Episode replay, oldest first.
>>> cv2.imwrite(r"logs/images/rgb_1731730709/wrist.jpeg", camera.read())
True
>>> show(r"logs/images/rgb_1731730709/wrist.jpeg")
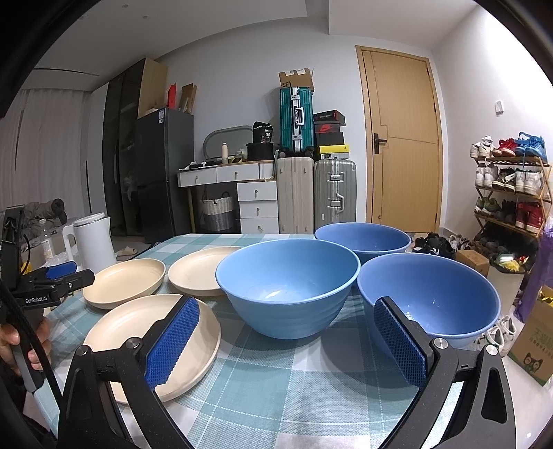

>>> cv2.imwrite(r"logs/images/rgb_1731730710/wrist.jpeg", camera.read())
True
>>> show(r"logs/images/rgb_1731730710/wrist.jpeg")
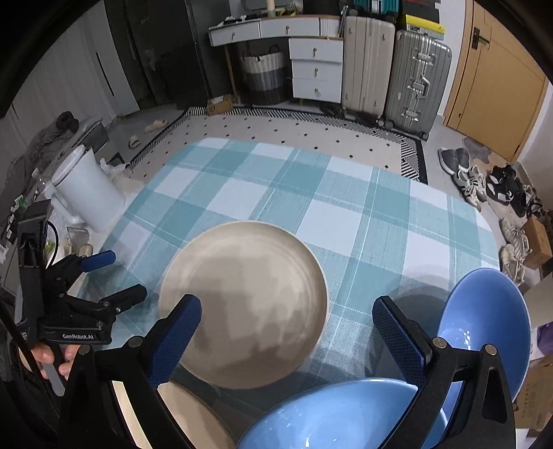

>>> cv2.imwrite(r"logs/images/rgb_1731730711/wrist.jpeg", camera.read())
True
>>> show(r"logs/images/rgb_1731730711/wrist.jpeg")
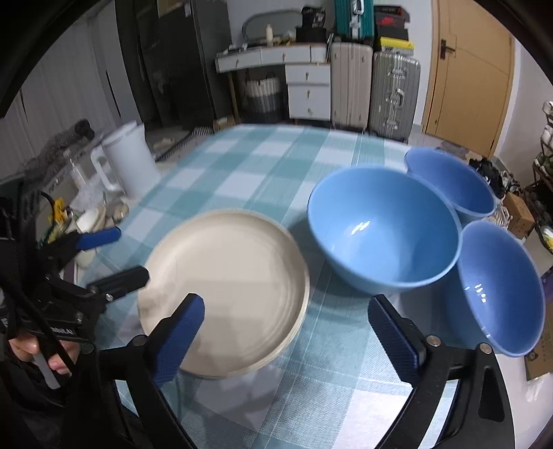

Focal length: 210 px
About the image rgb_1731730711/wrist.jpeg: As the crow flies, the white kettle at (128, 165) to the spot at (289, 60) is 1.61 meters.
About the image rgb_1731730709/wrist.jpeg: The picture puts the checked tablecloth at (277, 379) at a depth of 0.20 meters.
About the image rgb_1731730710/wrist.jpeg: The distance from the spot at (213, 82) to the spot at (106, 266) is 1.98 meters.
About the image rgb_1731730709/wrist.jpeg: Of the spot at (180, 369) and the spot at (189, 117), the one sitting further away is the spot at (189, 117).
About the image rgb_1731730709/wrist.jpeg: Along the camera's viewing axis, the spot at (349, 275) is 0.27 meters out.
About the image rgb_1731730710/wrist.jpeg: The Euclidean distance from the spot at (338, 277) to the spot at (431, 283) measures 0.14 meters.
